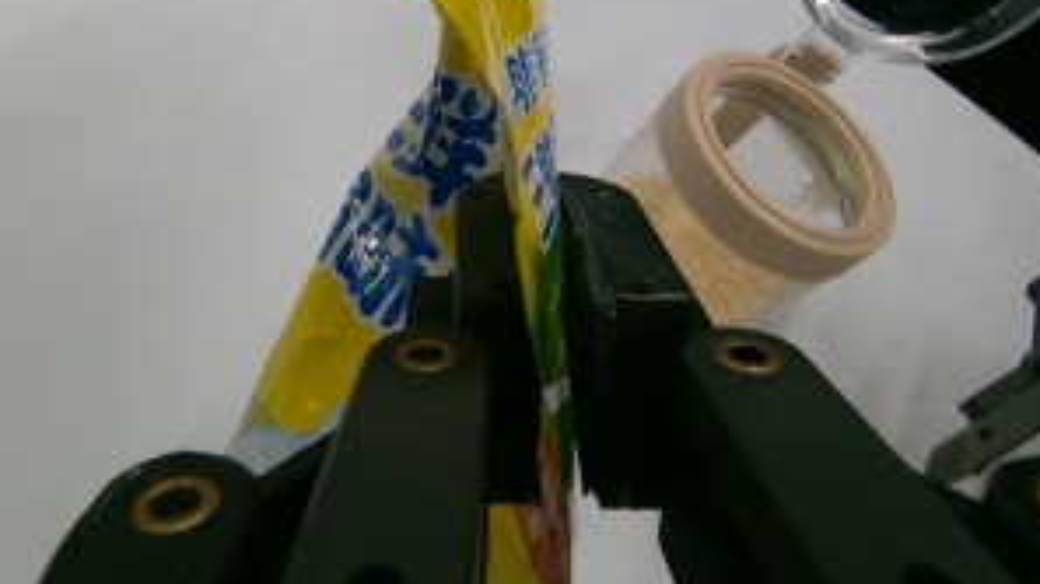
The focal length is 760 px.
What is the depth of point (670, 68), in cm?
39.7
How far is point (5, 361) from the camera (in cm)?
20.9
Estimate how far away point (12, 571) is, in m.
0.18
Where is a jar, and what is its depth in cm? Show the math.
Pixel: (723, 208)
Opposite edges: (690, 74), (837, 274)
Span in the image = sqrt((837 - 690)^2 + (274 - 74)^2) = 248 px
Real span: about 7.5 cm
Distance from the camera = focal length * real span / span in the image = 760 * 7.5 / 248 = 23.0 cm
